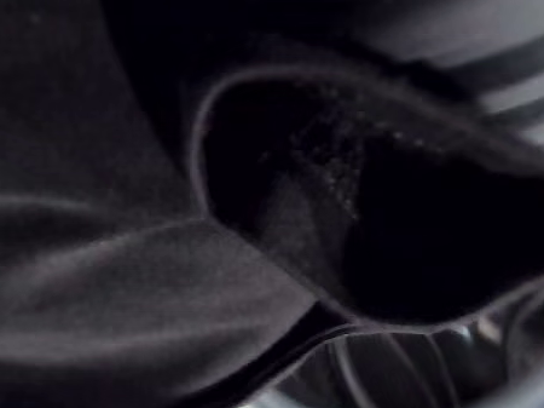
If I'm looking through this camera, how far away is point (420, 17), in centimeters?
5.5 centimeters
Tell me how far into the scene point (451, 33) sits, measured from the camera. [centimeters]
5.6 centimeters
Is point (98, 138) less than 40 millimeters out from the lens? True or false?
False
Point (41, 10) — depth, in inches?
2.4 inches
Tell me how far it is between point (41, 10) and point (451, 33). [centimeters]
6.7 centimeters
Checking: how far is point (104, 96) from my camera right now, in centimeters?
6.2 centimeters
